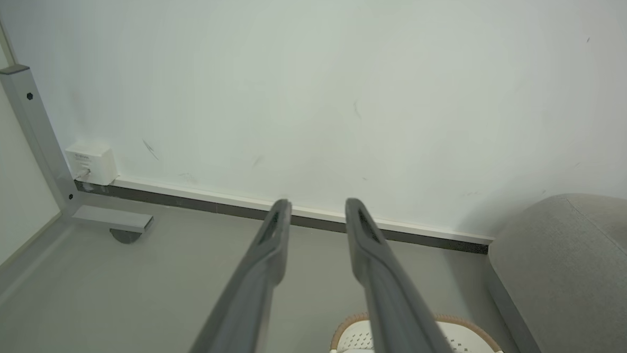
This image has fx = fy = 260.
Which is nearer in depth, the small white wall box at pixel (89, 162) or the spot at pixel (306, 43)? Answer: spot at pixel (306, 43)
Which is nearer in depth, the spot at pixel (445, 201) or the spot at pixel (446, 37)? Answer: spot at pixel (446, 37)
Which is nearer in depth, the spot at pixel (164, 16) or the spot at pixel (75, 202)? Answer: spot at pixel (164, 16)
